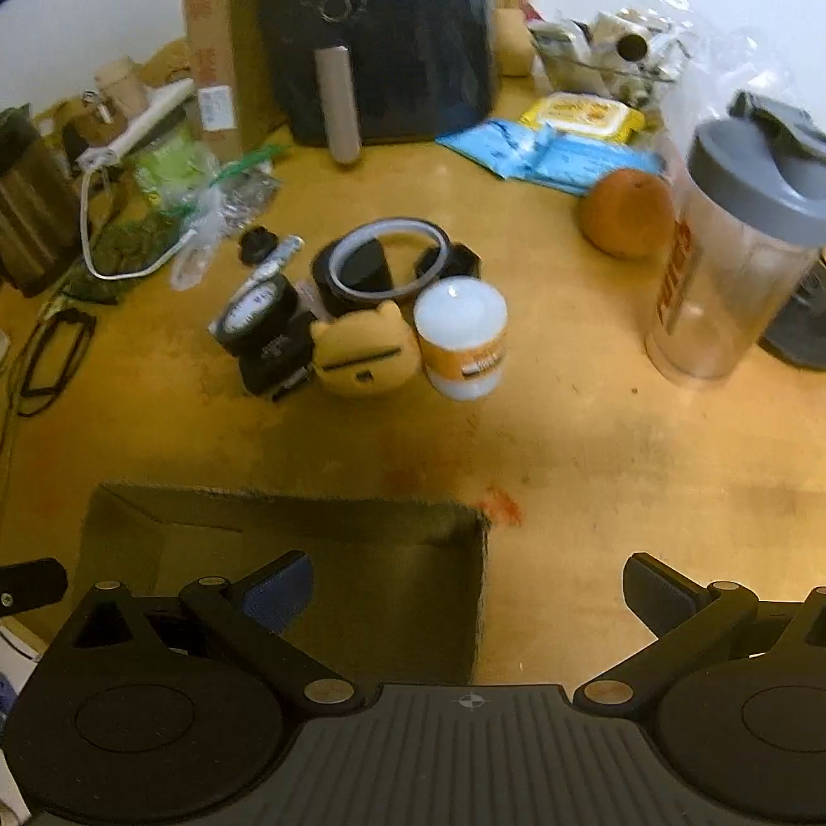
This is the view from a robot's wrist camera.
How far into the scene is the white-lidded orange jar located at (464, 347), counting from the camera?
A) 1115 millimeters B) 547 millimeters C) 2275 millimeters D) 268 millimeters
D
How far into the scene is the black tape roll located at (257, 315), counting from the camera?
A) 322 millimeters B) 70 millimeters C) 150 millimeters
A
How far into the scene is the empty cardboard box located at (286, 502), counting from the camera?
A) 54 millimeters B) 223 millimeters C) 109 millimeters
B
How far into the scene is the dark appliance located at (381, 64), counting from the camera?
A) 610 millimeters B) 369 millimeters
B
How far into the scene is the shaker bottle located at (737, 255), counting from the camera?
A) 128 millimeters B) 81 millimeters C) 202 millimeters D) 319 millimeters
C
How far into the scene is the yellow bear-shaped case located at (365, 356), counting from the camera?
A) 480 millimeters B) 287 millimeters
B
